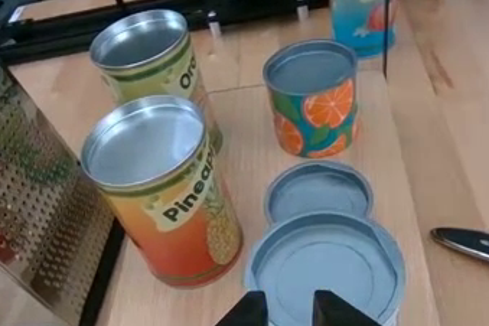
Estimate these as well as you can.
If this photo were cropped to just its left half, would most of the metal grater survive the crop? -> Yes
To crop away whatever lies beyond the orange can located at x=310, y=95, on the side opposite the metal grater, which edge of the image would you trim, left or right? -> Right
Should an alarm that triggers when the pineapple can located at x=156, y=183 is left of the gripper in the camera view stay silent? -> No
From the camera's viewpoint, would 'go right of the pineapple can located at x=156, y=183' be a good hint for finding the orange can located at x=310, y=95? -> Yes
